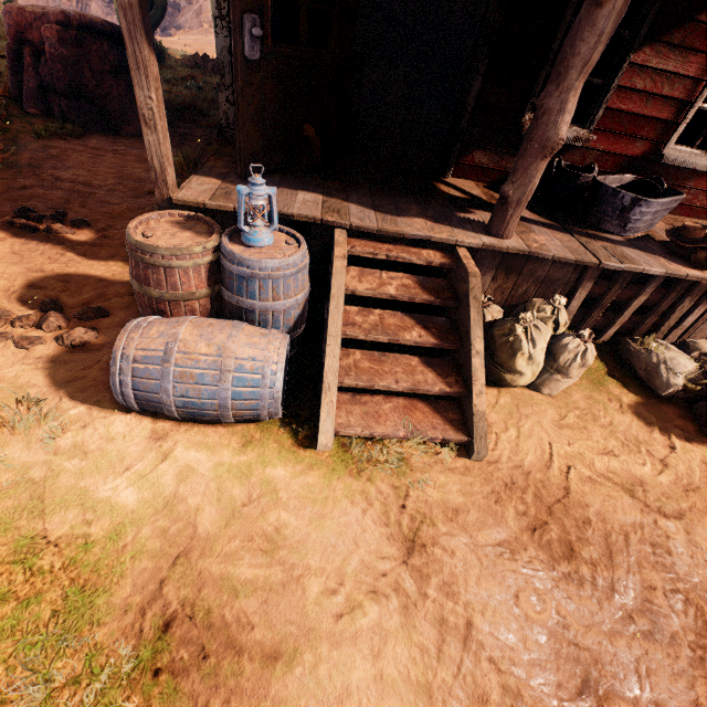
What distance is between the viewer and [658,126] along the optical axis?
4.43 m

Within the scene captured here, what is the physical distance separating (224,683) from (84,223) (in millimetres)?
4538

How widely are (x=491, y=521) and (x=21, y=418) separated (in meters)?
3.01

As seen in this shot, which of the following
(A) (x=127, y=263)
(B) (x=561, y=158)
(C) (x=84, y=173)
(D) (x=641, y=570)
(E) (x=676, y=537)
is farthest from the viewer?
(C) (x=84, y=173)

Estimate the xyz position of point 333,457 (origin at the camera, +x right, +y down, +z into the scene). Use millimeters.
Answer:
(-142, 727, 2461)

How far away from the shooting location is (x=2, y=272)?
3.22 metres

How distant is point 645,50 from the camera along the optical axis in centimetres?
392

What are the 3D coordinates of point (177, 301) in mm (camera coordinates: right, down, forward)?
(-1249, -372, 2506)

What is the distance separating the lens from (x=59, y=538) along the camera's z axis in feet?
5.83

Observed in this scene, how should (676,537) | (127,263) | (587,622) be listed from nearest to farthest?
(587,622), (676,537), (127,263)

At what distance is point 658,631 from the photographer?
2096 millimetres

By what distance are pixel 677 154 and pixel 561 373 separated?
148 inches

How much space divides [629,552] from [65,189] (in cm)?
697

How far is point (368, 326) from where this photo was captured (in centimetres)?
293

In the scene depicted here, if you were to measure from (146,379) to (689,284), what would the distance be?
5.19m

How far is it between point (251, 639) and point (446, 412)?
6.20ft

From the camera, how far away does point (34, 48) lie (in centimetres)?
568

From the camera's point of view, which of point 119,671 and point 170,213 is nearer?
point 119,671

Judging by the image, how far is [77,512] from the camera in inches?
73.7

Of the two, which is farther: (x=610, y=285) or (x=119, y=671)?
(x=610, y=285)

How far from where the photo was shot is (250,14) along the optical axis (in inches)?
107

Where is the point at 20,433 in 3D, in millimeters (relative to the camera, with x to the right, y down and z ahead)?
(-1980, 476, 2102)
